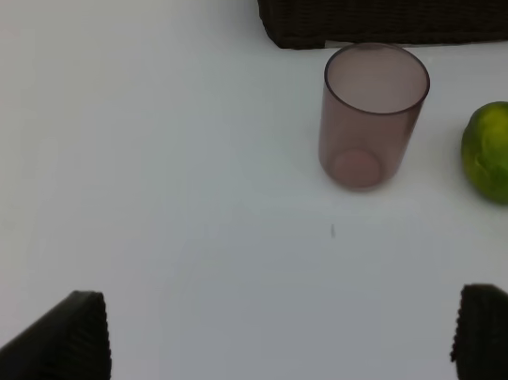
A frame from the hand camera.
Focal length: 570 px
[INFO] camera-to-dark basket distance: 19 inches
[INFO] the cup size along longest axis: 4 inches
